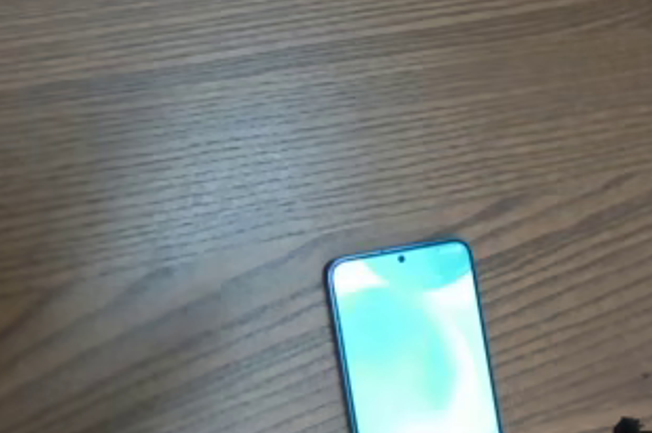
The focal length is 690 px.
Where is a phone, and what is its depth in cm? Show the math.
Position in the image: (421, 398)
Edges: (352, 423), (495, 399)
Span in pixels = sqrt((495 - 352)^2 + (423 - 399)^2) = 145 px
Physical span: about 7.2 cm
Depth = focal length * physical span / span in pixels = 690 * 7.2 / 145 = 34.3 cm
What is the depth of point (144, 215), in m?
0.307
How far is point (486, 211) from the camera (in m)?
0.346
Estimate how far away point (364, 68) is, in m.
0.335
